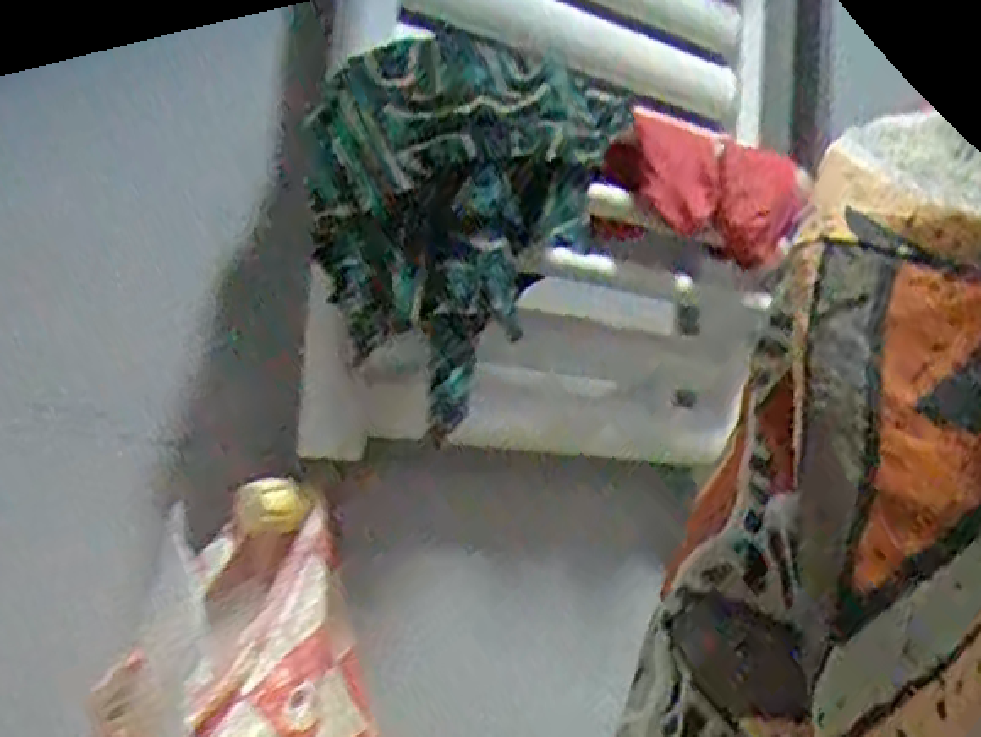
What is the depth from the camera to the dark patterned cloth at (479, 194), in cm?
68.3
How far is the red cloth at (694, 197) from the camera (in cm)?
78.1
